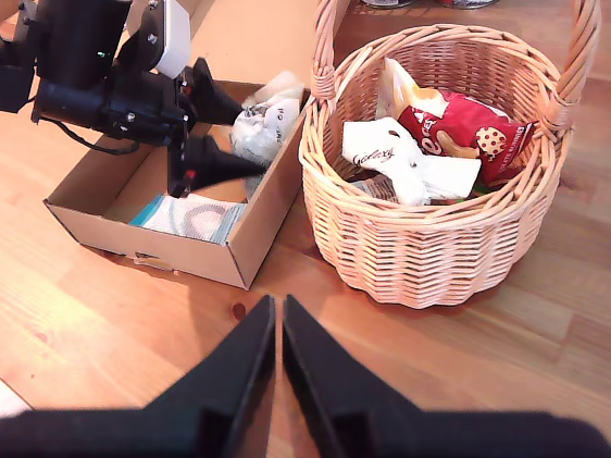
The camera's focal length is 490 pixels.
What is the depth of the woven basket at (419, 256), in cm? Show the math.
True size ≈ 17.9 cm
Edge pixels: (310, 102), (571, 135)
Size in pixels = √((571 - 310)² + (135 - 102)²) = 263 px
Distance from the camera = focal length × true size / size in pixels = 490 × 17.9 / 263 = 33.3 cm
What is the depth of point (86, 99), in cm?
37.5
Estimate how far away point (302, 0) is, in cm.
56.5
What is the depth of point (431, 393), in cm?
34.2
